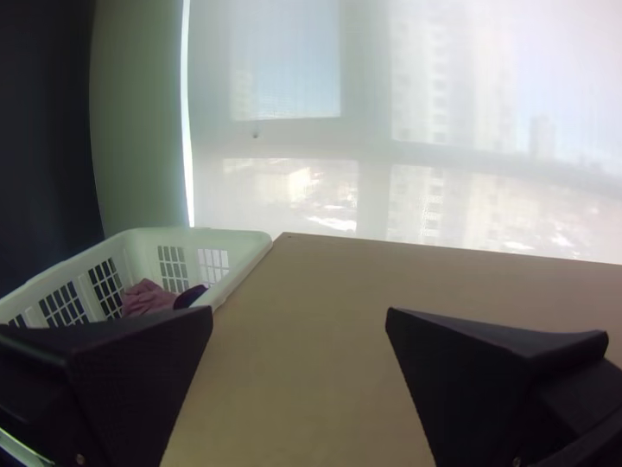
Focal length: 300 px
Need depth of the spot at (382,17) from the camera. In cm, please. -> About 59.6 centimetres.
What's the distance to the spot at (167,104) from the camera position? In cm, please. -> About 83.1 centimetres.
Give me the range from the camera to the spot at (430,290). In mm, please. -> About 387 millimetres.
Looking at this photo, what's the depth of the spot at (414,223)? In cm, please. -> About 75.1 centimetres.
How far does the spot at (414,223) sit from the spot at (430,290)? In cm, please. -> About 39.3 centimetres.
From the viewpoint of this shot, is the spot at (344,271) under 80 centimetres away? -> Yes.
